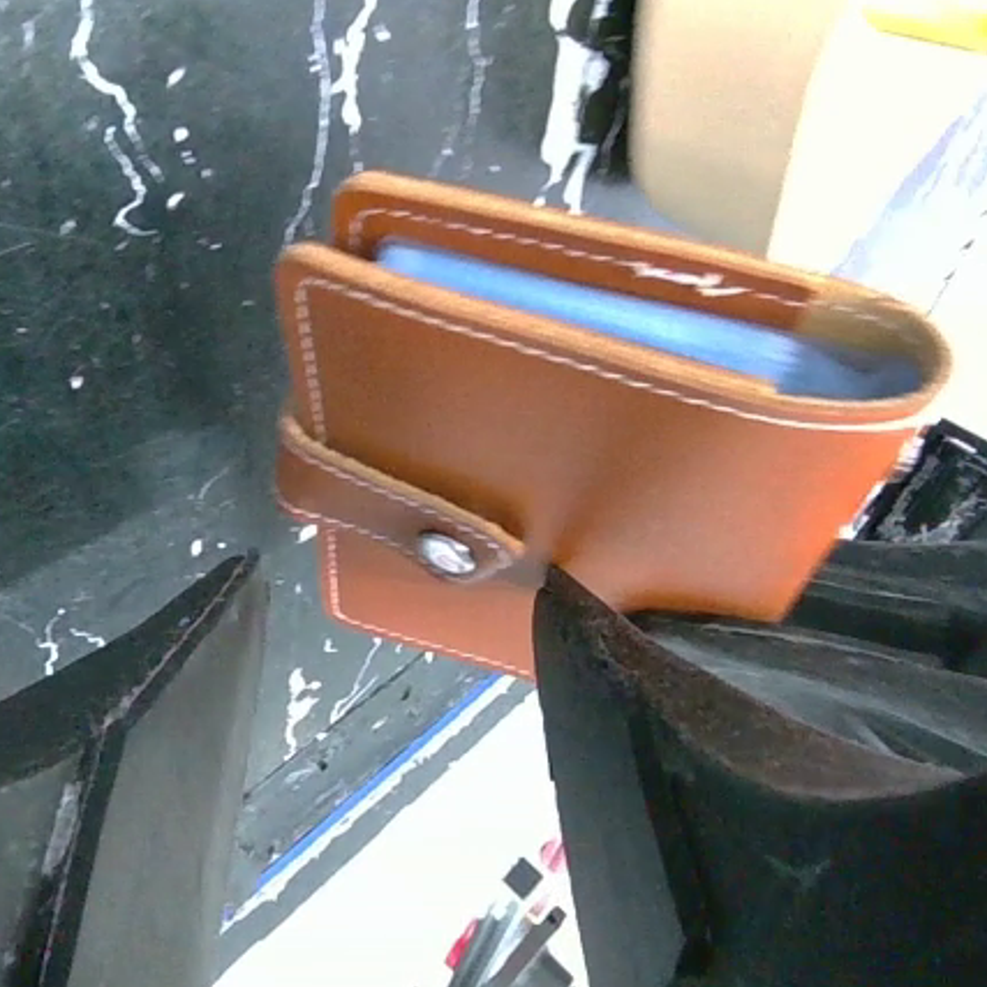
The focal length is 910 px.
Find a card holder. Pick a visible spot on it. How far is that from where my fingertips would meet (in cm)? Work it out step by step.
Where the fingertips would meet: pixel (395, 570), depth ~ 14.9 cm
Card holder: pixel (646, 412), depth ~ 10.3 cm
Ahead = object depth - fingertip depth = 10.3 - 14.9 = -4.6 cm
Right of the fingertips ~ 2.9 cm
Down from the fingertips ~ -2.4 cm
Distance = sqrt(ahead**2 + right**2 + down**2) = sqrt((-4.6)**2 + 2.9**2 + (-2.4)**2) = 5.9 cm
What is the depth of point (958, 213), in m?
0.58
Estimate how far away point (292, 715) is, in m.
0.25
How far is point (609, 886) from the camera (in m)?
0.09
